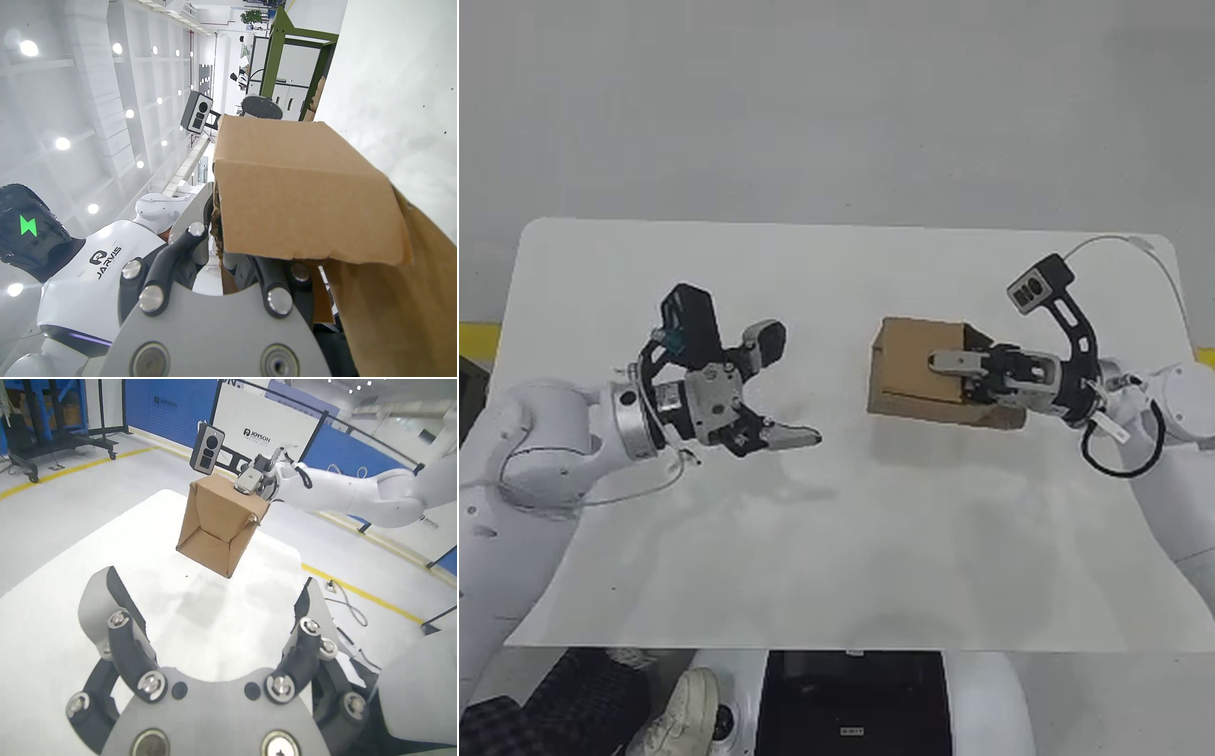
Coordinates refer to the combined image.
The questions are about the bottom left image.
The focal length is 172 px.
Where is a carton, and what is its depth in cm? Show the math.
Pixel: (217, 529)
Edge pixels: (194, 561), (234, 488)
Size in the image = √((234 - 194)² + (561 - 488)²) = 83 px
True size ≈ 9.4 cm
Distance from the camera = focal length · true size / size in the image = 172 · 9.4 / 83 = 19.5 cm
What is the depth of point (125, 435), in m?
2.754
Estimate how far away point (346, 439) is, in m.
2.070
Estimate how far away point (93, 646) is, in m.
0.266
